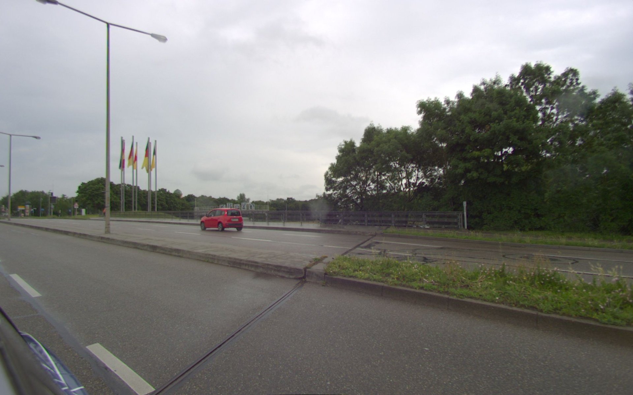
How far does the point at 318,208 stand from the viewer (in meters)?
29.7

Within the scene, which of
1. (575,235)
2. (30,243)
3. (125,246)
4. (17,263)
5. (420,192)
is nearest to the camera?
(17,263)

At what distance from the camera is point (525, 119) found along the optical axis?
1650 cm

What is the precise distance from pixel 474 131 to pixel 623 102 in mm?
6324

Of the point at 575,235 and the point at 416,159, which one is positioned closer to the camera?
the point at 575,235

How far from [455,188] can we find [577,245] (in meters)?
7.82

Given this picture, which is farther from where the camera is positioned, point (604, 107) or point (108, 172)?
point (604, 107)

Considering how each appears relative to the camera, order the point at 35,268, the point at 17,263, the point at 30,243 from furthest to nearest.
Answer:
1. the point at 30,243
2. the point at 17,263
3. the point at 35,268

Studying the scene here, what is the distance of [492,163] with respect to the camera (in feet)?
59.9

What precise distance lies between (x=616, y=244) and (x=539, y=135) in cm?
613

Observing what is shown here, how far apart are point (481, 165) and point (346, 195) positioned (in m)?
11.4

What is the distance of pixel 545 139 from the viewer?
655 inches

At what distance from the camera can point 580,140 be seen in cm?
1815

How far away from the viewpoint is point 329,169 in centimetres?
2958

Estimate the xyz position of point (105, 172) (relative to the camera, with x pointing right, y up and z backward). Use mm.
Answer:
(-9869, 1102, -15743)

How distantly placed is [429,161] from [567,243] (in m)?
12.3

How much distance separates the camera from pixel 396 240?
1588 cm

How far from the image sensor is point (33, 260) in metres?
9.79

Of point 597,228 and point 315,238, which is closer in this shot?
point 315,238

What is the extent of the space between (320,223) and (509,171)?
1419 cm

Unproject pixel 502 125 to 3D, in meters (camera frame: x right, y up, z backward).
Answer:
(9.77, 3.55, -16.85)

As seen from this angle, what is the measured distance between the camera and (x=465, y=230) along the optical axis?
1950 cm

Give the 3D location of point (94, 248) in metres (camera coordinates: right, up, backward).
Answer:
(-8.08, -1.88, -12.22)
